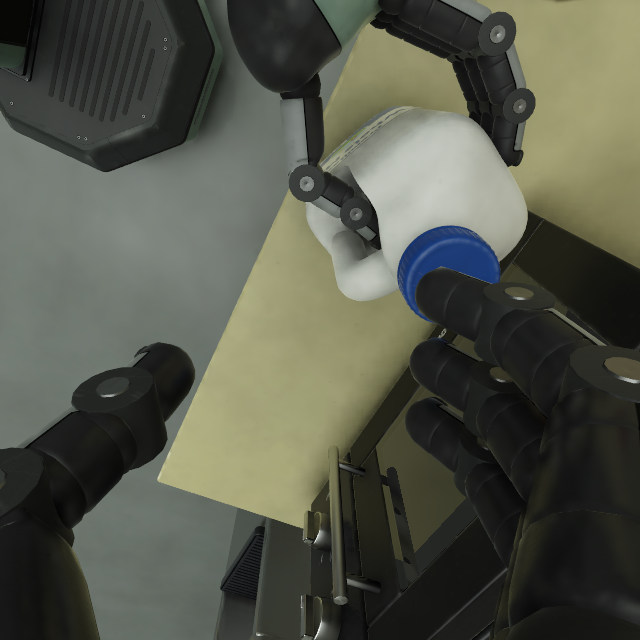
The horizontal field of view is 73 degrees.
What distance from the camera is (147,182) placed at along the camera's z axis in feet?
4.198

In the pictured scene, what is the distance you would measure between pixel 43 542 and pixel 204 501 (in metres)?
2.038

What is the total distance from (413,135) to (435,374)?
146mm

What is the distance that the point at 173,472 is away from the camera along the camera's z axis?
0.588 metres

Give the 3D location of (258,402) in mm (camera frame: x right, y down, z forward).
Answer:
(-77, 103, 535)

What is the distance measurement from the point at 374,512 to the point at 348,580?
80mm

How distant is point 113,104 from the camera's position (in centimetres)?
95.6

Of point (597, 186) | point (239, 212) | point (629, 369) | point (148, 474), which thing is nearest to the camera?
point (629, 369)

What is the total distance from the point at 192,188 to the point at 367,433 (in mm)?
1033

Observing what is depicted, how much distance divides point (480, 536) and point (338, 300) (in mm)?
263

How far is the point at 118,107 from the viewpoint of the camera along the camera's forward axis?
3.149 feet

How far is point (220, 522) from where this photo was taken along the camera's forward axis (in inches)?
77.41

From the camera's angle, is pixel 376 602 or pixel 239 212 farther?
pixel 239 212

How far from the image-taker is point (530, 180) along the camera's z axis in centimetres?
41.6

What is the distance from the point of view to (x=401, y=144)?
220 mm

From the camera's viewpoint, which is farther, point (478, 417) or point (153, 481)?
point (153, 481)

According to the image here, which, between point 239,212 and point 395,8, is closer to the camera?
point 395,8

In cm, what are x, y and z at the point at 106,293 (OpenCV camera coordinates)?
(-71.6, -8.9, 144.2)

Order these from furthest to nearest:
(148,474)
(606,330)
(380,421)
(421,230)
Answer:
(148,474)
(380,421)
(606,330)
(421,230)

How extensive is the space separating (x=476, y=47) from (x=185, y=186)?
1.213 meters

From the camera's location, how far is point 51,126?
0.976m

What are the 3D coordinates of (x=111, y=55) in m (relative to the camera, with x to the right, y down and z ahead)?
(-0.444, -0.563, 0.915)

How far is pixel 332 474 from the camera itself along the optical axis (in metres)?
0.455
